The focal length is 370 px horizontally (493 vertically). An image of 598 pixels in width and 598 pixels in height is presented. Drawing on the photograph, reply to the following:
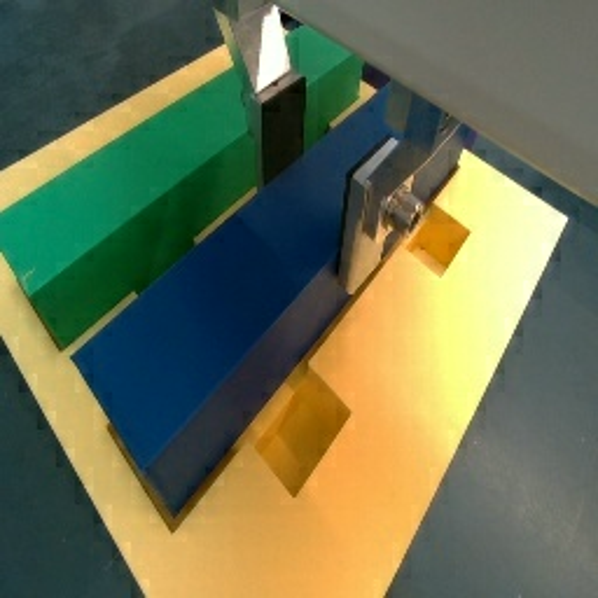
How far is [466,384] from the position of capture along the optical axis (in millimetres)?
147

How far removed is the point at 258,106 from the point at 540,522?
0.19m

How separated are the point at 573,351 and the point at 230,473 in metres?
0.22

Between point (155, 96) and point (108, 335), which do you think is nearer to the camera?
point (108, 335)

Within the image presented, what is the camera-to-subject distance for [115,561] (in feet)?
0.51

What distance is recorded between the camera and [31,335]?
14.6 centimetres

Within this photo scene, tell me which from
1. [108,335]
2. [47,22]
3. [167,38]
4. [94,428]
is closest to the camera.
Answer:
[108,335]

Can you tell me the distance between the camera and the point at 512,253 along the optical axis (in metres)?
0.18

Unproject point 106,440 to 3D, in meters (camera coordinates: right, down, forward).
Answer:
(-0.066, 0.037, 0.129)

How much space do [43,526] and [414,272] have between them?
18.9 centimetres

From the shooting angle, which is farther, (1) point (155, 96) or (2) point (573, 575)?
(1) point (155, 96)

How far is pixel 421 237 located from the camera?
207 millimetres

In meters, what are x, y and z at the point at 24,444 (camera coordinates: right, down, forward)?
(-0.131, 0.053, 0.177)

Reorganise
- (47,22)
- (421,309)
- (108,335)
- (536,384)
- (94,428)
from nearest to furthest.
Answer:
(108,335), (94,428), (421,309), (536,384), (47,22)

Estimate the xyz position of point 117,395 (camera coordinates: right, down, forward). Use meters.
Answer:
(-0.046, 0.019, 0.097)

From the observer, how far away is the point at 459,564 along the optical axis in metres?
0.16

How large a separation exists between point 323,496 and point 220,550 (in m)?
0.04

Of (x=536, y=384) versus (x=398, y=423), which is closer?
(x=398, y=423)

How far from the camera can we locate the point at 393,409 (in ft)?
0.46

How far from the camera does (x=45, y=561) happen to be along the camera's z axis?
156 mm

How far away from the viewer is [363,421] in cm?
13.7

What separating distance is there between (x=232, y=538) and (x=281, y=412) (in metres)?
0.04

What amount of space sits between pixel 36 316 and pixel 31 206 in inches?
1.33
